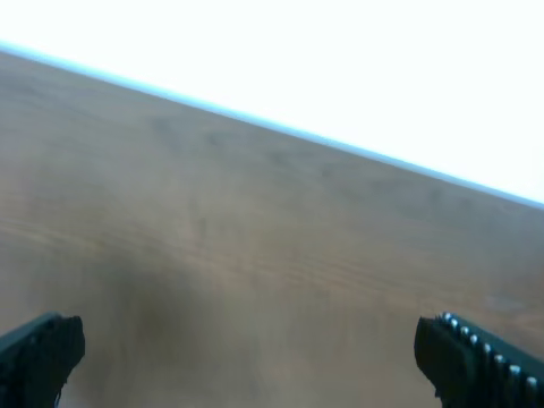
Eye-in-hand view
Between point (498, 286) and point (96, 350), the one lying at greater depth is point (498, 286).
Point (268, 239) appears at a camera distance of 494 millimeters.
The photo places point (348, 133) at a depth of 715 millimeters.
Seen from the camera, point (364, 218) lies at a depth of 603 millimeters.
The estimated depth of point (423, 282) from the camera is 553 millimeters.
From the lens, point (283, 228) is about 518 millimeters away.
